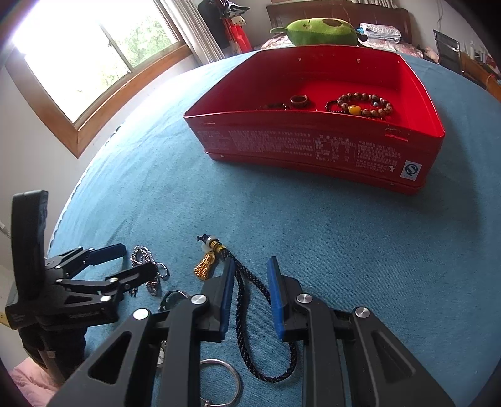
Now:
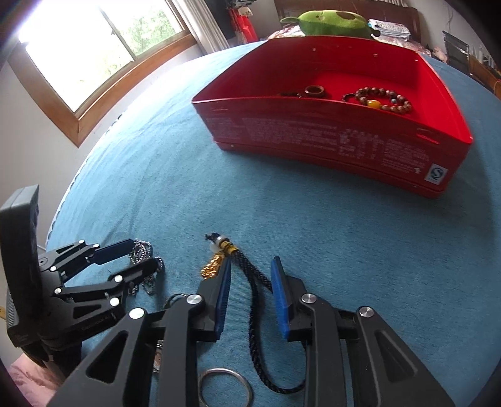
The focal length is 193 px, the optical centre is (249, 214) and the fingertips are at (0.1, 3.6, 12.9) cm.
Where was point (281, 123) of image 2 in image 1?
[262, 134]
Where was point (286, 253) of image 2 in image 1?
[269, 251]
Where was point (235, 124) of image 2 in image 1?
[222, 136]
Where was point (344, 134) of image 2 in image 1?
[318, 140]
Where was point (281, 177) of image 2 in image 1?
[265, 183]
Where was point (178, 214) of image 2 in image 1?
[173, 219]
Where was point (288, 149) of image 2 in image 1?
[271, 157]
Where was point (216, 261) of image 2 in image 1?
[207, 259]
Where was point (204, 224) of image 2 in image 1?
[197, 227]
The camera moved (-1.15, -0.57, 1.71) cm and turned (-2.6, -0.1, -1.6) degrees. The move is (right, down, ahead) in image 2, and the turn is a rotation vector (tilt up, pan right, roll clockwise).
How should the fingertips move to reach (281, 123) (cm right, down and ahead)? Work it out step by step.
Match in image 1: (262, 134)
Lens distortion: too large to triangulate
Depth by eye ≈ 13.7 cm
Right of the camera ≈ 2.4 cm
Down from the camera ≈ -7.0 cm
From the fingertips = (right, down, depth) - fingertips = (2.4, -7.0, 13.7) - (0.1, 3.6, 12.9) = (2.3, -10.6, 0.8) cm
Between the fingers? no
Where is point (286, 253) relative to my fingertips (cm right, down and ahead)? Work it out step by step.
Match in image 1: (269, 251)
Lens distortion: small
Without the rotation = (269, 251) rotated by (2.6, 0.1, 1.6) degrees = (268, 243)
Shift in x = 268 - 286 = -18 px
Pixels from centre = 268 - 249 = 19 px
Depth = (focal length × move right - pixels from centre × move ahead) / shift = (193 × (-1.15) - 19 × 1.71) / (-18) = (-221.95 - 32.49) / (-18) = -254.44 / (-18) = 14.1 cm
Right of the camera ≈ 2.8 cm
Down from the camera ≈ 3.0 cm
From the fingertips = (right, down, depth) - fingertips = (2.8, 3.0, 14.1) - (0.1, 3.6, 12.9) = (2.7, -0.6, 1.2) cm
Between the fingers? maybe
